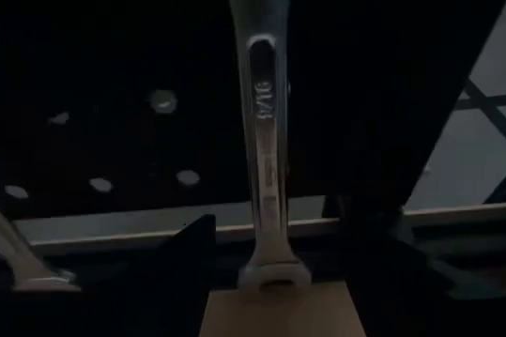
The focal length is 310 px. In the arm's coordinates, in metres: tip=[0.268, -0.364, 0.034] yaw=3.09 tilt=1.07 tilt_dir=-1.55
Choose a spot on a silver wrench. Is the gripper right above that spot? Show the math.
Silver wrench: pixel (265, 169)
Going straight down, the gripper lands at: (278, 222)
Error right in the image ≈ -0.002 m
Error up in the image ≈ 0.000 m
Image right, in the arm's axes = (cos(yaw), sin(yaw)) = (cos(3.09), sin(3.09)) = (-0.999, 0.052)
Image up, in the arm's axes = (-sin(yaw), cos(yaw)) = (-0.052, -0.999)
Move = error right × image right + error up × image up = -0.002 × (-0.999, 0.052) + 0.000 × (-0.052, -0.999) = (0.002, 0.000) m
New position = tip + move = (0.268, -0.364) + (0.002, 0.000) = (0.270, -0.364) m
Length of the move = √(0.002² + 0.000²) = 0.002 m
Lined up (within 0.02 m)? 0.002 < 0.02, so yes
